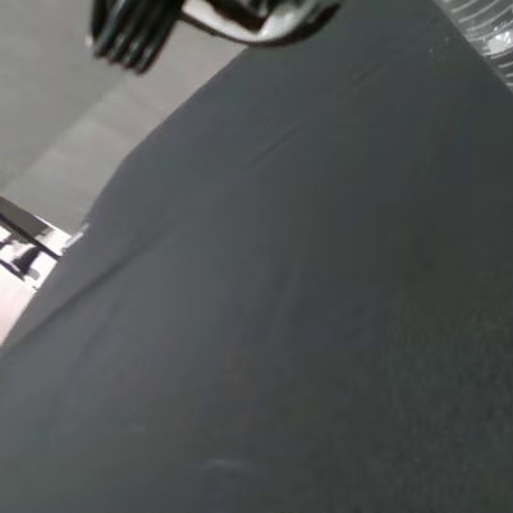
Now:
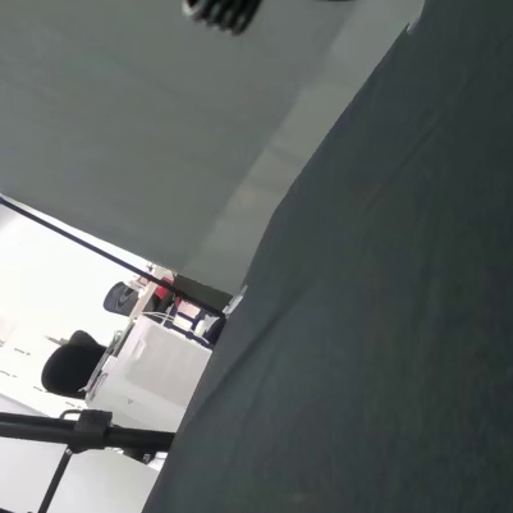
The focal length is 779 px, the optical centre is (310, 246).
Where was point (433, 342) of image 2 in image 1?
[284, 311]
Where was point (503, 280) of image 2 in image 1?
[353, 271]
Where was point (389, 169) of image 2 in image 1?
[258, 146]
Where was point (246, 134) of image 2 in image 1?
[99, 66]
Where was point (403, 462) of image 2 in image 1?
[245, 407]
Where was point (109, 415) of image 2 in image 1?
out of view
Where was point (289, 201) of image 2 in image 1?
[145, 149]
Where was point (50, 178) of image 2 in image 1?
out of view
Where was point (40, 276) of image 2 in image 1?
out of view
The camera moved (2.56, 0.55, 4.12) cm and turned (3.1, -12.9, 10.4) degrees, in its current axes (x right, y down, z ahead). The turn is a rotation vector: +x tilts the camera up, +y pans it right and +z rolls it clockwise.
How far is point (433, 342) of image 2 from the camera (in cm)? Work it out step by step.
Same point in image 1: (284, 311)
Lens distortion: small
With the camera's turn undone = (284, 311) rotated by (-3.1, 12.9, -10.4) degrees = (477, 343)
Shift in x = 477 - 433 = 44 px
Pixels from centre = 477 - 310 = 167 px
Depth = (focal length * move right - pixels from centre * move ahead) / shift = (779 * 2.56 - 167 * 4.12) / 44 = (1994.24 - 688.04) / 44 = 1306.2 / 44 = 29.7 cm
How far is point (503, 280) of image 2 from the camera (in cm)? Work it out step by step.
Same point in image 1: (353, 271)
Lens distortion: small
With the camera's turn undone = (353, 271) rotated by (-3.1, 12.9, -10.4) degrees = (542, 290)
Shift in x = 542 - 503 = 39 px
Pixels from centre = 542 - 310 = 232 px
Depth = (focal length * move right - pixels from centre * move ahead) / shift = (779 * 2.56 - 232 * 4.12) / 39 = (1994.24 - 955.84) / 39 = 1038.4 / 39 = 26.6 cm
